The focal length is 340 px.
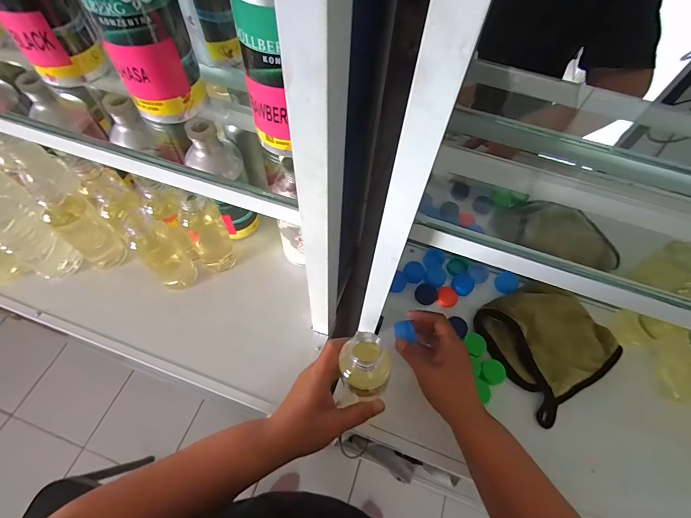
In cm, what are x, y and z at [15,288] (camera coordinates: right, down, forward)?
(-48.4, 4.3, 50.5)

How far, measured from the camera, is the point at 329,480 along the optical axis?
1.077m

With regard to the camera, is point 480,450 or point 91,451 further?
point 91,451

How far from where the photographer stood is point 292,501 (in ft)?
1.303

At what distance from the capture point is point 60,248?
0.479 metres

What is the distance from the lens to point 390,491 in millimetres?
1092

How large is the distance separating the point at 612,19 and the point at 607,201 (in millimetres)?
354

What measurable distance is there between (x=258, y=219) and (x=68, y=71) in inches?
10.96

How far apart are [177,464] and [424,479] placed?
1.000 meters

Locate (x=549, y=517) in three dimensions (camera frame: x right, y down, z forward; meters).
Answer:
(0.181, 0.230, 0.306)

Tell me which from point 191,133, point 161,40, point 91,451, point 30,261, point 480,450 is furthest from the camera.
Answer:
point 91,451

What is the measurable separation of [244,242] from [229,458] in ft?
1.007

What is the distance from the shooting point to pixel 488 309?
485 mm

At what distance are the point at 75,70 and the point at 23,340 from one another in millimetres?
1292

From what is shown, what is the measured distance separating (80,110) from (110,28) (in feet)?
0.816

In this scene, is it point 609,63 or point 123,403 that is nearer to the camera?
point 609,63

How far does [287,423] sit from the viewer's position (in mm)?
338

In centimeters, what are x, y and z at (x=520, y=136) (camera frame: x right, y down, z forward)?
(38.8, -27.2, 76.3)

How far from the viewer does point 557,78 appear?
689 mm

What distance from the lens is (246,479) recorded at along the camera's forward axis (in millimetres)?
345

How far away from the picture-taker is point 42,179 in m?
0.416

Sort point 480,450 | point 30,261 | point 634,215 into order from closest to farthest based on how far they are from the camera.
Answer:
point 480,450, point 30,261, point 634,215
